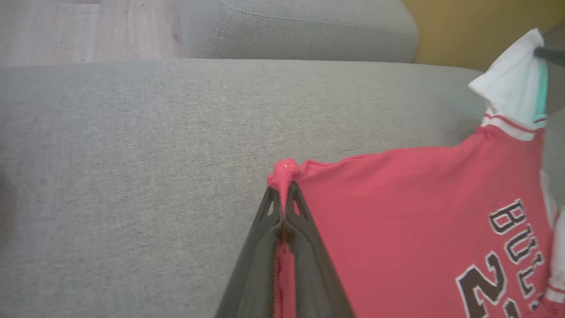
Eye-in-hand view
Q: What's the depth to the red cloth at (397,221)? Tell me briefly.
A: It's roughly 0.174 m from the lens.
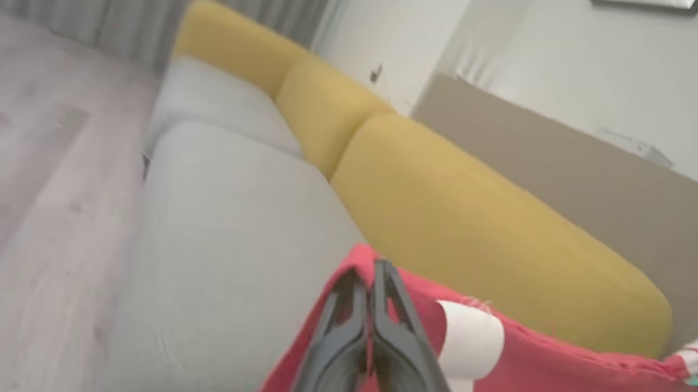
Q: What's the depth to the spot at (141,384)? Tell me briefly.
A: It's roughly 0.498 m from the lens.
